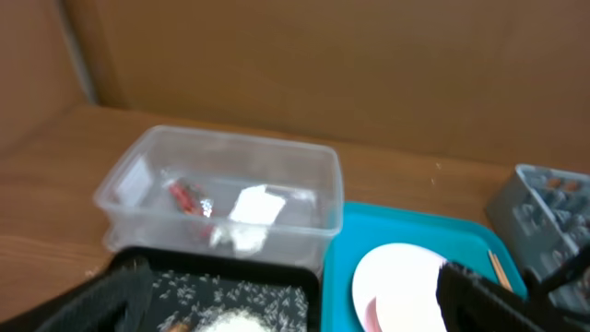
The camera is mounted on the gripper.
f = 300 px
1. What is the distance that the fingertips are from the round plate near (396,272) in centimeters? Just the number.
40.7
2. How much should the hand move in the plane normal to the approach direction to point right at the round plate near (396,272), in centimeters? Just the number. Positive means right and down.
(15.2, 26.9)
